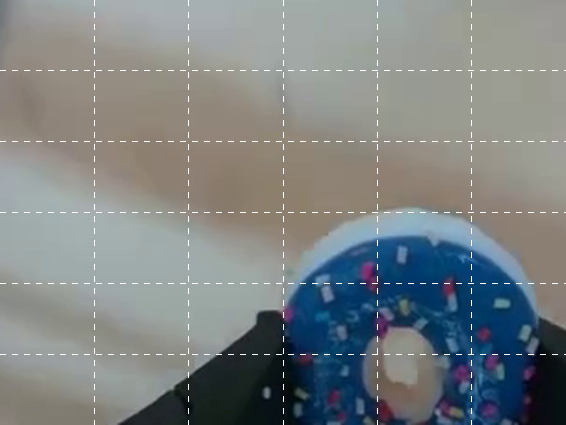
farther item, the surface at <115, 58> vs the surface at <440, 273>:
surface at <115, 58>
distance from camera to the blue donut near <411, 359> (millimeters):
91
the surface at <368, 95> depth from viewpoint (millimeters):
146
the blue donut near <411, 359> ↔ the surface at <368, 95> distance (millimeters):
75
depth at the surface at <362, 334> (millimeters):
90
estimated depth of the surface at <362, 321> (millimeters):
89
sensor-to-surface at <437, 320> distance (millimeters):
87
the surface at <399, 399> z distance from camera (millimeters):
91
